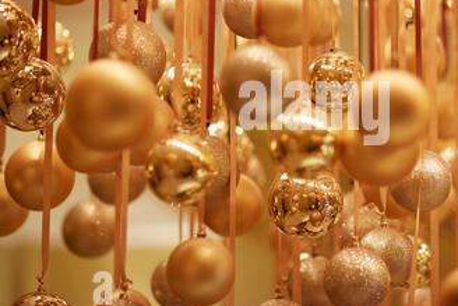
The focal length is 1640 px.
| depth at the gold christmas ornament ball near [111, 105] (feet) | 4.8 |
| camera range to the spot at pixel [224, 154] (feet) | 5.9 |
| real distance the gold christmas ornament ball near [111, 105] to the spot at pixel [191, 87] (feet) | 1.9 |
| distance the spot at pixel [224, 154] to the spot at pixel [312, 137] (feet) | 0.9 |
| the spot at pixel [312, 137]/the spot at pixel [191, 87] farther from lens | spot at pixel [191, 87] |
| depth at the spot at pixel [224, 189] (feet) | 6.0 |
